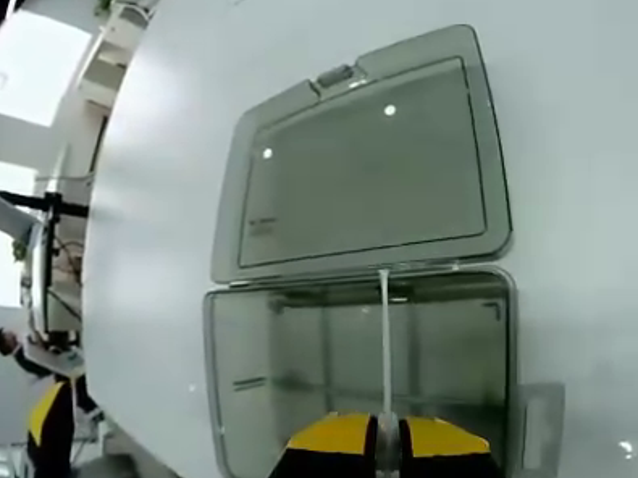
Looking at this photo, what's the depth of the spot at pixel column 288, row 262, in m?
Looks like 0.172 m.
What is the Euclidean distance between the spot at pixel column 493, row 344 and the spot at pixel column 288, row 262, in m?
The distance is about 0.105 m.
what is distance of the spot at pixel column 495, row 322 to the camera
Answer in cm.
I'd estimate 13.0 cm.
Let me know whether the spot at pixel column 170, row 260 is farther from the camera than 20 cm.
yes
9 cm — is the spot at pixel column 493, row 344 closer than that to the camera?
no
